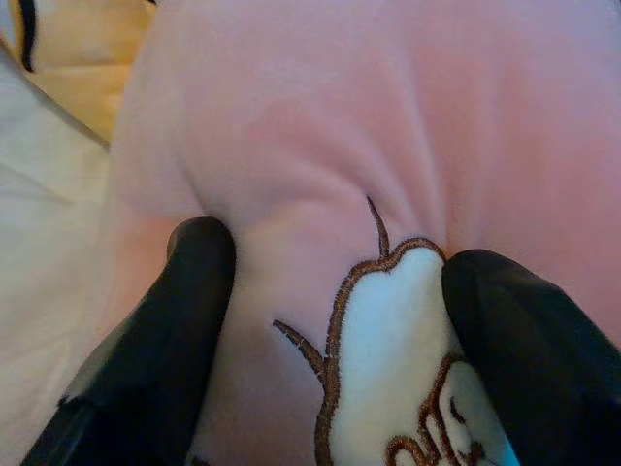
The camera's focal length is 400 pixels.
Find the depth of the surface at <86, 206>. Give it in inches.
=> Roughly 6.6 inches.
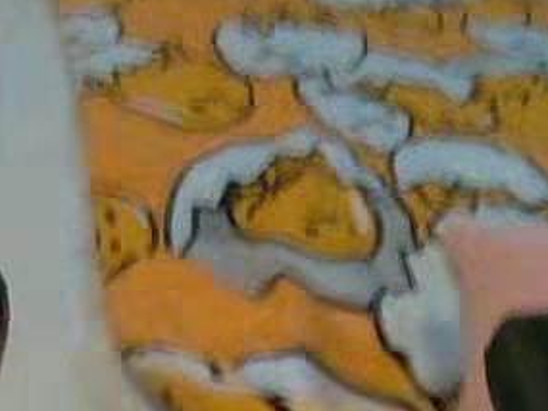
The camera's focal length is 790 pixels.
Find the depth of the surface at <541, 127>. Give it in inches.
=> Roughly 28.7 inches.
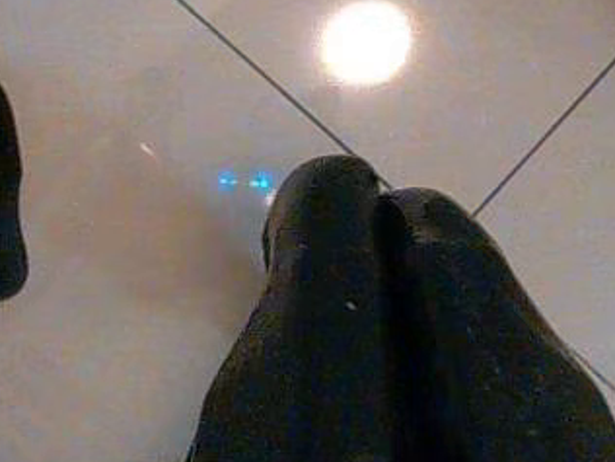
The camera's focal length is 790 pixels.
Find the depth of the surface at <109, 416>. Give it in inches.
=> Roughly 26.6 inches.
